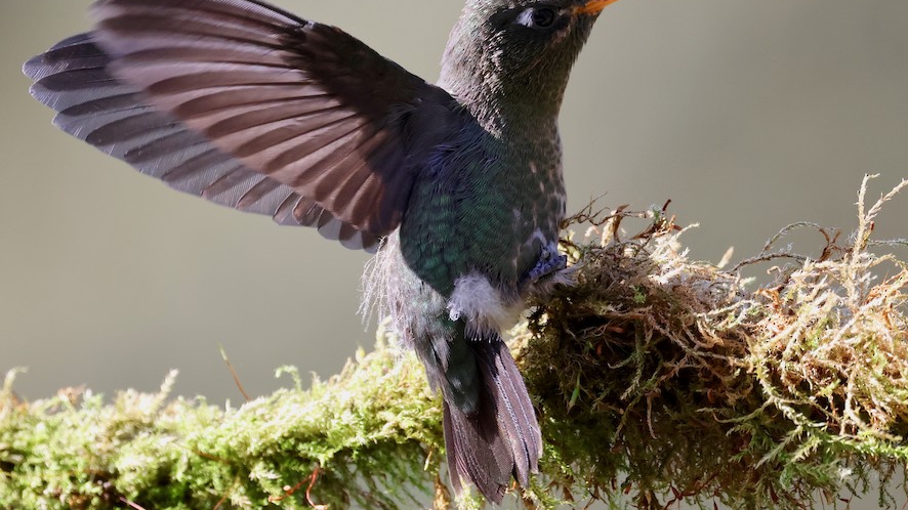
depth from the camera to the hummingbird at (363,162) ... 272 mm
